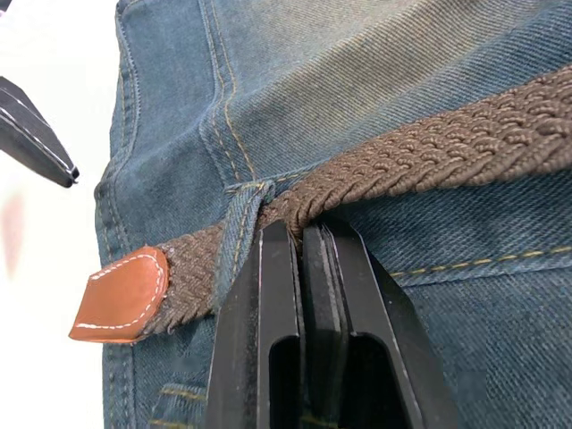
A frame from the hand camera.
**Tell me how far into the scene the surface at (331, 254) sits, measured from the camera. Report lengths in inches.**
2.9

**Estimate the distance between the camera and the surface at (553, 88). Report lengths in inches.**
2.8

**Less than 2 inches from the camera: is that where the surface at (192, 308) is?**
No

**Say the depth of the surface at (457, 245). Report lengths in inches.**
3.2

**In terms of depth, which comes first from the camera: the surface at (494, 416) or the surface at (189, 220)?**
surface at (494, 416)

**Is the surface at (503, 112) less than 1.4 inches out from the lens?**
No

